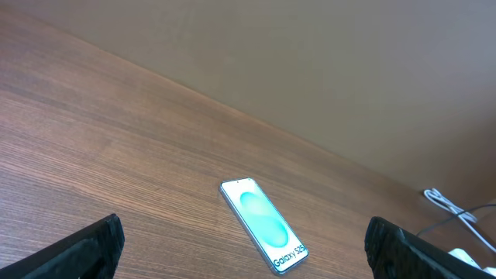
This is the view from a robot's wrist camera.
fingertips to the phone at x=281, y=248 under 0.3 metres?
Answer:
Yep
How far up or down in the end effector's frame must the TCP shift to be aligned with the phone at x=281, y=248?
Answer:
Down 0.197 metres
